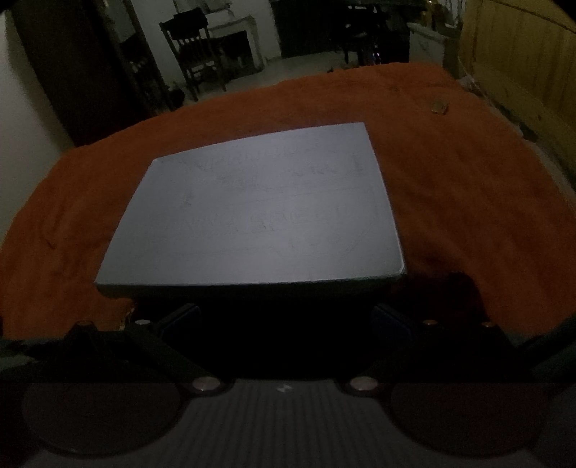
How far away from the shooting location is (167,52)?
2.115 m

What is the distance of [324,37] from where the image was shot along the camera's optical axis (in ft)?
8.407

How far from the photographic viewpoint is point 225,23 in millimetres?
2099

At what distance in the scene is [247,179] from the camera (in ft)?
1.170

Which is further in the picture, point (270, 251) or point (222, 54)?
point (222, 54)

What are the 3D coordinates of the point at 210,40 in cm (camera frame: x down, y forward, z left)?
(-210.1, 208.7, 79.6)

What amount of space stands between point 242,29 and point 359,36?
156.3cm

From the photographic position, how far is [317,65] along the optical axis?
7.742 feet

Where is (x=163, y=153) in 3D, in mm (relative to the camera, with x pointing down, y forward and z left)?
(-283, 730, 379)

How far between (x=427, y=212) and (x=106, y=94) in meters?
1.794

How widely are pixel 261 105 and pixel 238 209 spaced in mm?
613

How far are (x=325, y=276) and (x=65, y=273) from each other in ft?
2.197

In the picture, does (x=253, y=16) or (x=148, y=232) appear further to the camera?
(x=253, y=16)

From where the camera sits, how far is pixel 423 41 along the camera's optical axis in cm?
88.3

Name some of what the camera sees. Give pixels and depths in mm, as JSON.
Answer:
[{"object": "dark chair", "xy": [196, 46], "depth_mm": 2070}]

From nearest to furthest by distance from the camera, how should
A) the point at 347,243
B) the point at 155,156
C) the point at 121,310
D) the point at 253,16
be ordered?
the point at 347,243, the point at 121,310, the point at 155,156, the point at 253,16

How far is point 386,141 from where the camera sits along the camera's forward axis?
549 millimetres

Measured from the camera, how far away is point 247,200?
332 millimetres
